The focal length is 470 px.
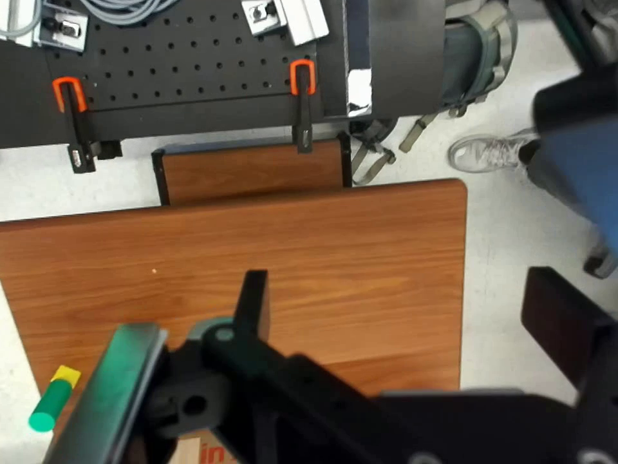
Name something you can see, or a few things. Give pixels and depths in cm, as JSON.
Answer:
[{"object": "table", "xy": [177, 251], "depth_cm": 59.3}, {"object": "green cylindrical block", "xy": [51, 403], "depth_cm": 56.2}]

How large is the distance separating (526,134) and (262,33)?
40.22 inches

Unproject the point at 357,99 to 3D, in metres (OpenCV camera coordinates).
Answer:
(0.060, -0.163, 0.580)

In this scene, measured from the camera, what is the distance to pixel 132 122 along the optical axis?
0.566 m

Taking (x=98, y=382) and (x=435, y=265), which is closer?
(x=98, y=382)

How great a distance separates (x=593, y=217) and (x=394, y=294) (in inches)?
17.27

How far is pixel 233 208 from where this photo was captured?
0.581 m

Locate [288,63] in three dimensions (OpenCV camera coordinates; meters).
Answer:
(-0.024, -0.196, 0.550)

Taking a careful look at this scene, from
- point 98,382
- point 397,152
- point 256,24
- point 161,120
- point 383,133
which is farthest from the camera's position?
point 397,152

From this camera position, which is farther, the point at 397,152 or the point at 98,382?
the point at 397,152

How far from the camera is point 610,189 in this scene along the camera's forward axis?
0.194 meters

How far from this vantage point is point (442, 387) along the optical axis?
0.701 m

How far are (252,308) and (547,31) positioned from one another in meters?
1.425

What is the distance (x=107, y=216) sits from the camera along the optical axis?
1.876ft

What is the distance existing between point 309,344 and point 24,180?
1009mm

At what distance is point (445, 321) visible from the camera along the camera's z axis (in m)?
0.659

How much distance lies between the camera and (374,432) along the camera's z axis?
0.075 meters

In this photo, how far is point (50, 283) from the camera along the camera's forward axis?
591 millimetres
